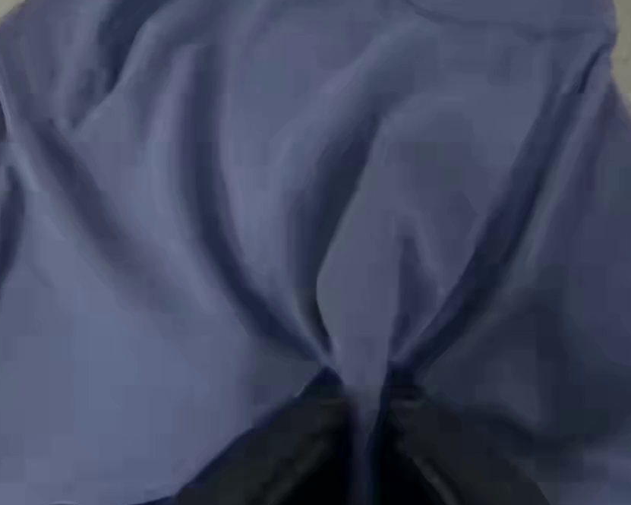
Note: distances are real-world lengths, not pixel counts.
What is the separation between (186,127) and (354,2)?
9.3 cm

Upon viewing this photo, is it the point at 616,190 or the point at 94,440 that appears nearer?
the point at 616,190

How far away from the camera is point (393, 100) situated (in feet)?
0.499

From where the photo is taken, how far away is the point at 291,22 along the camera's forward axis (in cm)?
17.5

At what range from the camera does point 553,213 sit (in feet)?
0.433

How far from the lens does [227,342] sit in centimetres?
15.5

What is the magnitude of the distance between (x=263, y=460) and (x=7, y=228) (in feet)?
0.692

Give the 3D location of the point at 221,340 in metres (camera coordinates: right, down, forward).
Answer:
(-0.035, 0.033, 0.156)

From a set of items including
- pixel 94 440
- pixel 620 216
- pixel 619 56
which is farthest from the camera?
pixel 94 440

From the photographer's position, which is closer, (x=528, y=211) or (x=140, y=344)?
(x=528, y=211)

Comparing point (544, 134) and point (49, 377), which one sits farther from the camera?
point (49, 377)

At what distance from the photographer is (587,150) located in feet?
0.439

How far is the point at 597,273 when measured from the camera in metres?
0.127

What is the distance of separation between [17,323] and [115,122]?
4.70 inches

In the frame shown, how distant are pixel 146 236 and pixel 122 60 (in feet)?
0.336

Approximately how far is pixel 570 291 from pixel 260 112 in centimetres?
13.6

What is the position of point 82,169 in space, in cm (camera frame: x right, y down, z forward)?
(-11.5, -3.7, 19.1)

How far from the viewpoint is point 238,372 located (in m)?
0.152

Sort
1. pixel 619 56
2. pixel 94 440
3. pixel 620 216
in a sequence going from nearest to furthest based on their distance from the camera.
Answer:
pixel 620 216, pixel 619 56, pixel 94 440

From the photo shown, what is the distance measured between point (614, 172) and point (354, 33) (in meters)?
0.120

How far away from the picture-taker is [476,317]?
134 mm

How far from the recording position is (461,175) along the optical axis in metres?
0.138

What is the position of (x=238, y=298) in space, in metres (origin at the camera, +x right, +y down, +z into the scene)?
(-0.028, 0.017, 0.155)
